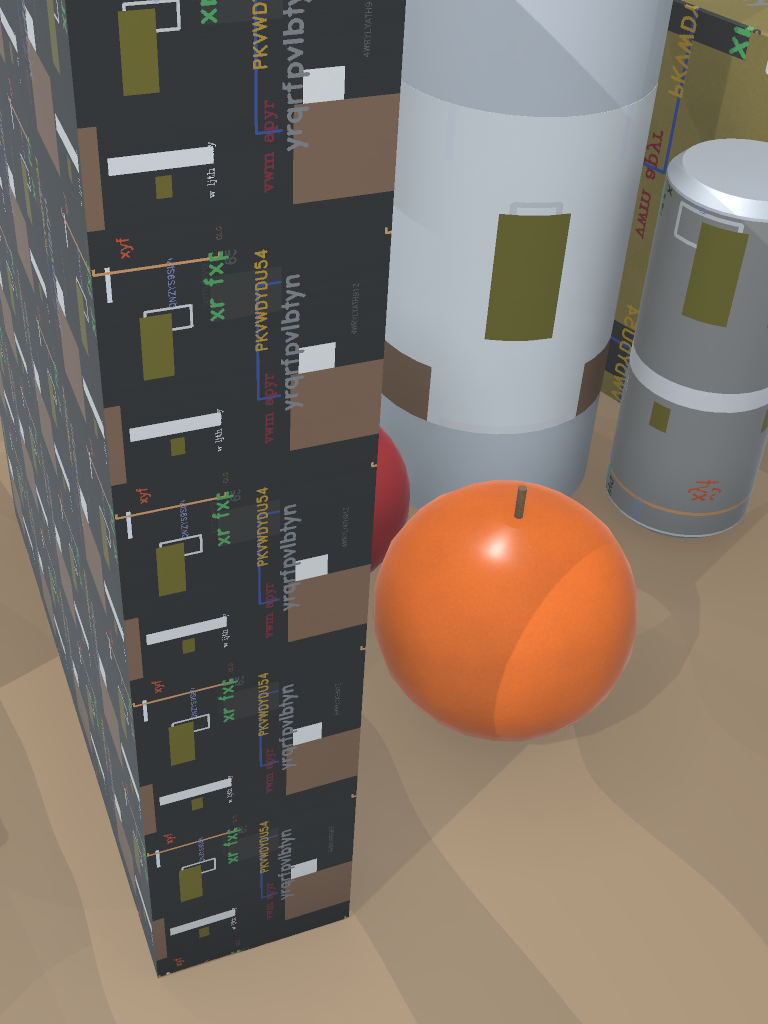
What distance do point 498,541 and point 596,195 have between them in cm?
12.0

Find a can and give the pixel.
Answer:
(699,349)

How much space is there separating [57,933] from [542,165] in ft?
0.85

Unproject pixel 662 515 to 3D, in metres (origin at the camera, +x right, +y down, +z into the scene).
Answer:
(0.100, 0.001, 0.486)

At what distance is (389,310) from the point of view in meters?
0.46

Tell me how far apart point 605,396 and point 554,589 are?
0.688 ft

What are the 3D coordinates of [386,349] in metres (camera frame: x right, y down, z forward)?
(0.001, -0.057, 0.473)

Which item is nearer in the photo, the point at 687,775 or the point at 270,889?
the point at 270,889

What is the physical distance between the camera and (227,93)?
0.682 feet

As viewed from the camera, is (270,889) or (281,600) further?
(270,889)

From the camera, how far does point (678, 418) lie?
46.0 centimetres

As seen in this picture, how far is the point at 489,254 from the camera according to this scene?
1.402 feet

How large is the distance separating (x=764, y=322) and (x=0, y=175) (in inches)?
9.59

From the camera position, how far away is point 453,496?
39.9 centimetres

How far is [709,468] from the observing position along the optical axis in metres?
0.47

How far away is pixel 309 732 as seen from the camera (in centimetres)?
30.9

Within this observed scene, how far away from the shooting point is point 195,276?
0.739ft

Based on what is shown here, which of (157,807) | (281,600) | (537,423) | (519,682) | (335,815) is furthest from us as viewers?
(537,423)
